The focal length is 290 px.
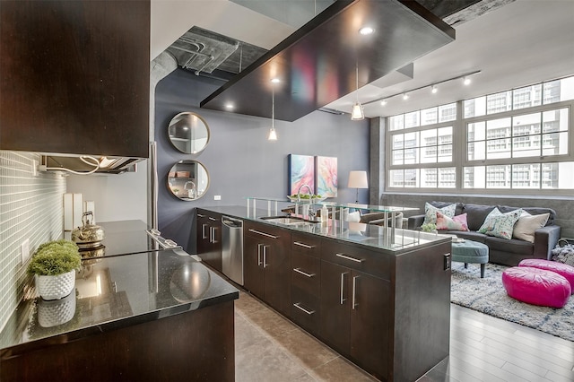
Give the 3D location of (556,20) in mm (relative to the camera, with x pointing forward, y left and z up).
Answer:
(3184, -3006, 1906)

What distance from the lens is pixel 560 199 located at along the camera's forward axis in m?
4.84

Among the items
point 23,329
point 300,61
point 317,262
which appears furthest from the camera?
point 300,61

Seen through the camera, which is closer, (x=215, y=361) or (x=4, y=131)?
(x=4, y=131)

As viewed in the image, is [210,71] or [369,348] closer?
[369,348]

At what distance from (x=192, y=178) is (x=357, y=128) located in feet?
15.2

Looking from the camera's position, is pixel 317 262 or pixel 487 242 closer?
pixel 317 262

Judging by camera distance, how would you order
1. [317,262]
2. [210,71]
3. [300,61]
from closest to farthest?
[317,262], [300,61], [210,71]

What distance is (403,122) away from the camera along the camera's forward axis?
24.7 ft

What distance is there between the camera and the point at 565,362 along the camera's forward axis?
2.17 metres

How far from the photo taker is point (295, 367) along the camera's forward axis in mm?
2117

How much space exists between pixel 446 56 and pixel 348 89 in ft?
4.71

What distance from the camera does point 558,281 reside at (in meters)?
3.02

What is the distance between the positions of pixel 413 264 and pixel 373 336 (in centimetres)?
56

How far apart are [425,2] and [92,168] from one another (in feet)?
10.9

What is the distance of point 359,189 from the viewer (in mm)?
7707

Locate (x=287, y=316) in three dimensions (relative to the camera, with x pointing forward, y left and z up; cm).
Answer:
(281, 0, -123)

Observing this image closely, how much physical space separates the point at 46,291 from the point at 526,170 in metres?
7.08

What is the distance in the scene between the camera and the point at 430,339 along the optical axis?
81.7 inches

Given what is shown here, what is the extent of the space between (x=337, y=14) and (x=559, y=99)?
527 cm

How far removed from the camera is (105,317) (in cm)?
96

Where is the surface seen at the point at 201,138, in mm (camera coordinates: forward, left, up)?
(4895, 1469, 900)

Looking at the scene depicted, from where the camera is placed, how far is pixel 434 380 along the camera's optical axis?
198cm
